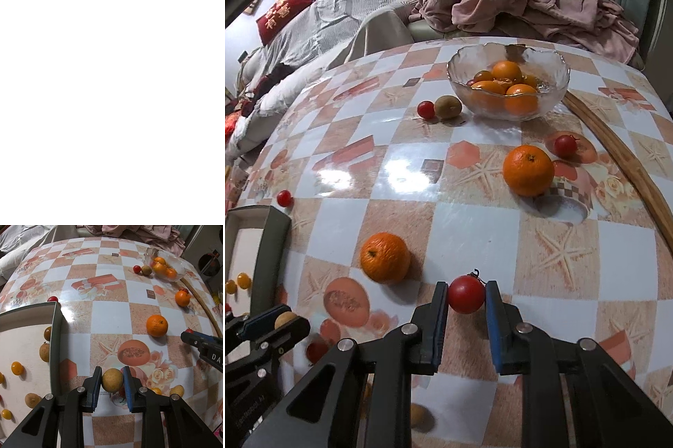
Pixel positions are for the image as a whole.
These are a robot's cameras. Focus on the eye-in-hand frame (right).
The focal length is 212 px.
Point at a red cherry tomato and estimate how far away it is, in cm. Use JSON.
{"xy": [466, 293], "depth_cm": 10.5}
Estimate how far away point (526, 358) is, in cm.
6.2
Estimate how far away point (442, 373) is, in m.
0.125
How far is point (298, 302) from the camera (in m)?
0.155
